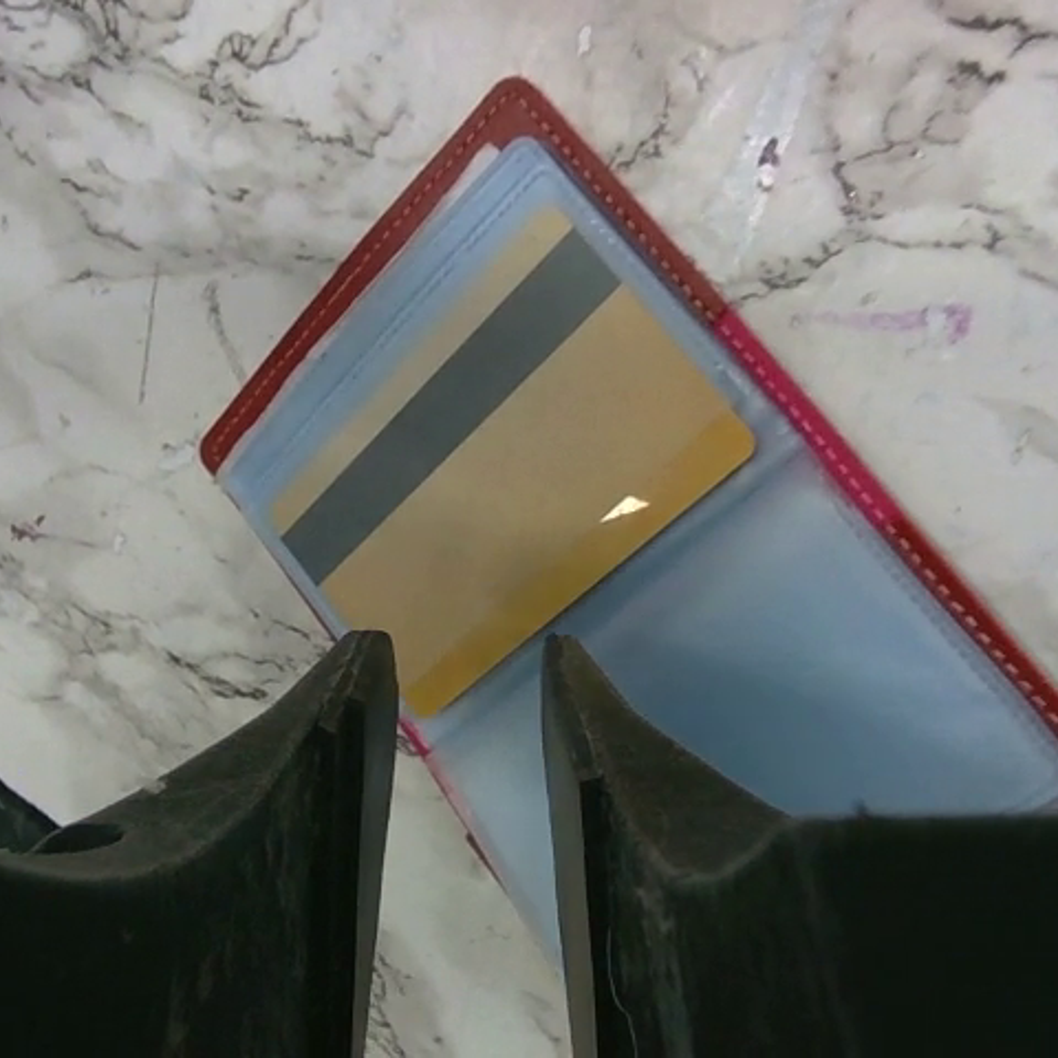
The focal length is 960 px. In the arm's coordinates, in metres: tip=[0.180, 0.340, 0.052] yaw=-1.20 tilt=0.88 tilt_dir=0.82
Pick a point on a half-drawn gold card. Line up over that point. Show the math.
Half-drawn gold card: at (549, 430)
Going straight down, the gripper lands at: (551, 620)
Gap right in the picture ≈ 0.000 m
Gap up in the picture ≈ 0.034 m
Picture right, in the arm's axes = (cos(yaw), sin(yaw)) = (cos(-1.20), sin(-1.20)) = (0.362, -0.932)
Picture up, in the arm's axes = (-sin(yaw), cos(yaw)) = (0.932, 0.362)
Move = gap right × picture right + gap up × picture up = 0.000 × (0.362, -0.932) + 0.034 × (0.932, 0.362) = (0.032, 0.012) m
Target = tip + move = (0.180, 0.340) + (0.032, 0.012) = (0.212, 0.352) m
Distance to move = √(0.032² + 0.012²) = 0.034 m
Lined up before moving (within 0.02 m)? 0.034 ≥ 0.02, so no
